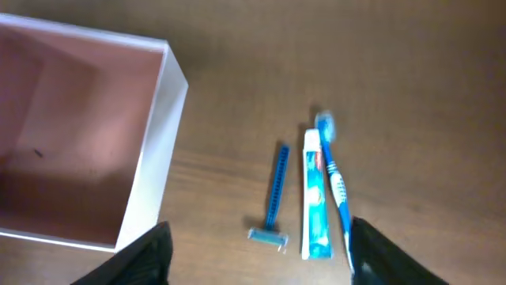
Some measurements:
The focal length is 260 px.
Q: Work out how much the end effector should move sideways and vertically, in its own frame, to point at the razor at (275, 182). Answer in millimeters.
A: Right by 28 mm, down by 101 mm
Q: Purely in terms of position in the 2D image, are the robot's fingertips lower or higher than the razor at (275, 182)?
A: Lower
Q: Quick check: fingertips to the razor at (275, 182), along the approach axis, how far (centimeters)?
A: 18.8 cm
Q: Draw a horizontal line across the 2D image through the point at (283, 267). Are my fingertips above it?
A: Yes
